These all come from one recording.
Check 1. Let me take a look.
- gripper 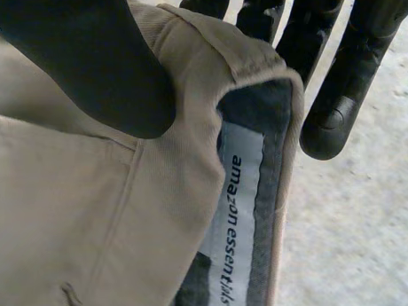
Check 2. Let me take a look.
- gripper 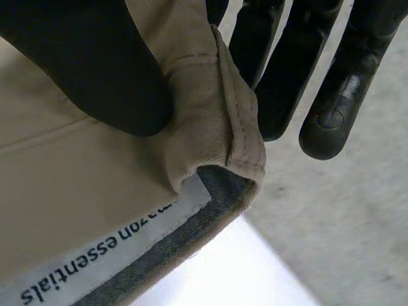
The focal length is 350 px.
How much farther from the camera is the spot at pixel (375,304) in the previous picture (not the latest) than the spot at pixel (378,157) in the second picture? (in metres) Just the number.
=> 0.147
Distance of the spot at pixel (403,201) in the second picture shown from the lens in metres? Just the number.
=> 0.491
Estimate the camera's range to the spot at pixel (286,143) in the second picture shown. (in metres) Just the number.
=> 0.549
